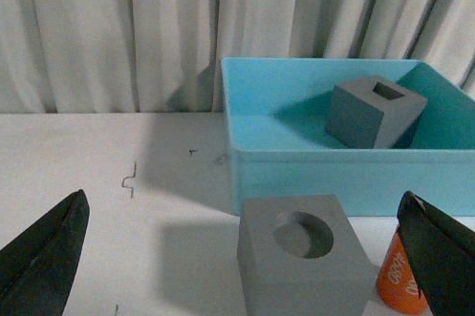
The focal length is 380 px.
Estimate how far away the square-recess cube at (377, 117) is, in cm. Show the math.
Real span ~ 12.1 cm
Endpoints: (331, 99), (414, 131)
Apparent span = sqrt((414 - 331)**2 + (131 - 99)**2) = 89 px
Distance from the camera = focal length * real span / apparent span = 380 * 12.1 / 89 = 51.7 cm
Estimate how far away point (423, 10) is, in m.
0.567
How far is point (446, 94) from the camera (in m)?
0.516
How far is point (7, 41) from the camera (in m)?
0.548
